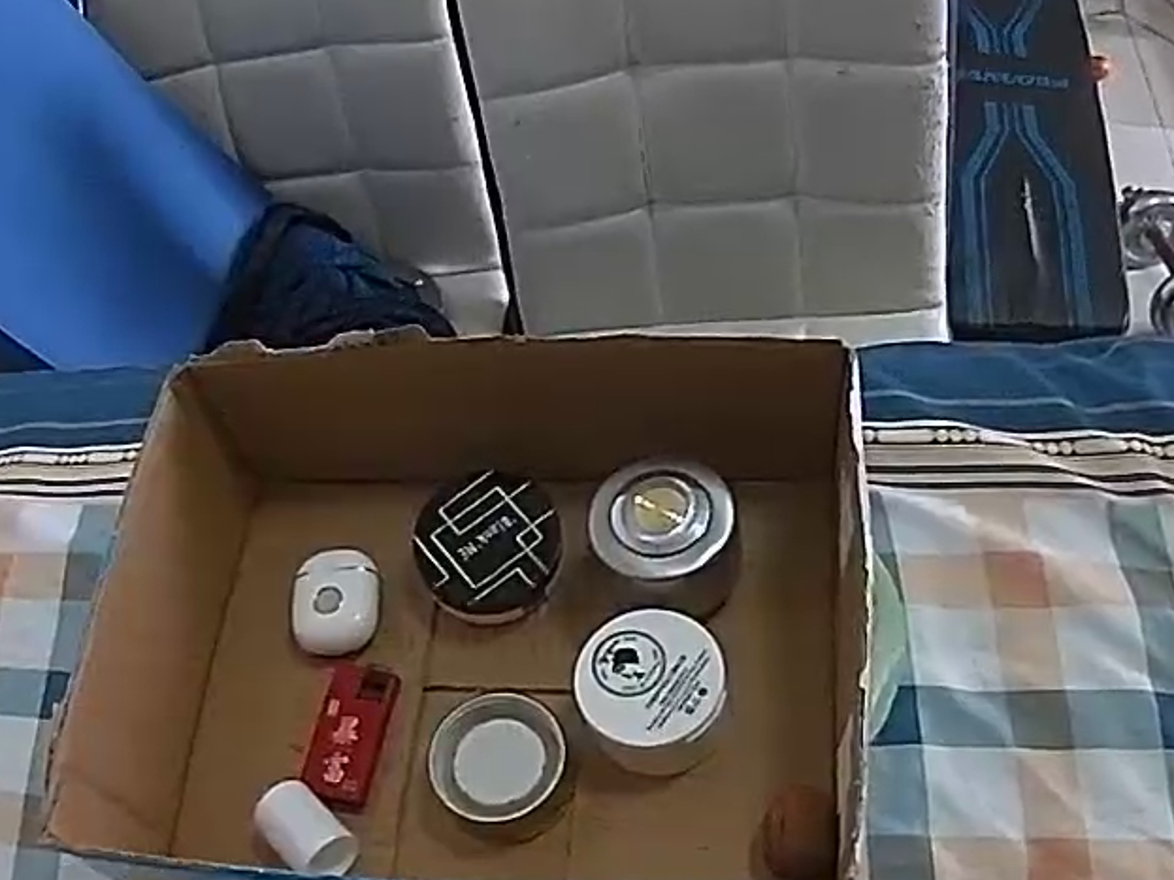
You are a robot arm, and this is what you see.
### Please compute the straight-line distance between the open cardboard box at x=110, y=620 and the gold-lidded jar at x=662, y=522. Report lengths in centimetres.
26.3 centimetres

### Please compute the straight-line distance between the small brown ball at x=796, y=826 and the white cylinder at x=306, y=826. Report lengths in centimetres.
22.3 centimetres

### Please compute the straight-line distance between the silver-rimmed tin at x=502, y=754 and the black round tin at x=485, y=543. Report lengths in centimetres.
11.0 centimetres

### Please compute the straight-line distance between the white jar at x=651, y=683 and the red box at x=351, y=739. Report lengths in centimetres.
15.2 centimetres

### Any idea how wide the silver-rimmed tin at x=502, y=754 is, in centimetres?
6.7 centimetres

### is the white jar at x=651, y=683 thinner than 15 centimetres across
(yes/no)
yes

